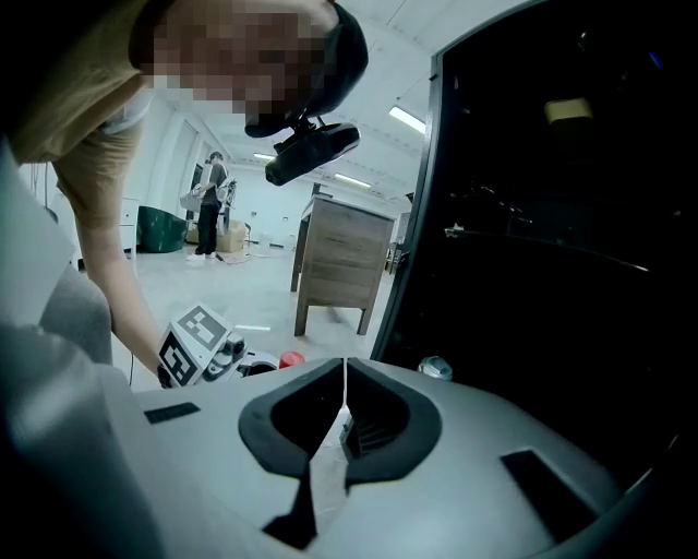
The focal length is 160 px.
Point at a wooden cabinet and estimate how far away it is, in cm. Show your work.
Pixel: (343, 257)
Edges: (302, 264), (380, 282)
Size in the image = √((380 − 302)² + (282 − 264)²) = 80 px
Actual size ≈ 49.4 cm
Depth = focal length × actual size ÷ size in the image = 160 × 49.4 ÷ 80 = 98.8 cm
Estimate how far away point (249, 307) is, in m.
1.197
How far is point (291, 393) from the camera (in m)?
0.064
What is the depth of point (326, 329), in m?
1.147
